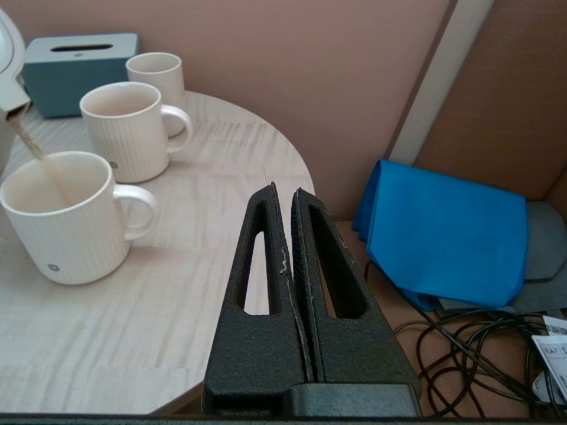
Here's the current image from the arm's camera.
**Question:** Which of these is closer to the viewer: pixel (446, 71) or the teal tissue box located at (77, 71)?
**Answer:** teal tissue box located at (77, 71)

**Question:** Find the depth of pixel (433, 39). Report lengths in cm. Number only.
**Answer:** 67.9

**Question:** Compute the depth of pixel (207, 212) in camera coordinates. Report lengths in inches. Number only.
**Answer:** 17.4

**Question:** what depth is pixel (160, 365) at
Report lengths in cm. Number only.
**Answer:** 30.2

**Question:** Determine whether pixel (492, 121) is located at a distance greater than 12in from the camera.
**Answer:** Yes

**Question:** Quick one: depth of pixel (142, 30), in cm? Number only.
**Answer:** 63.5

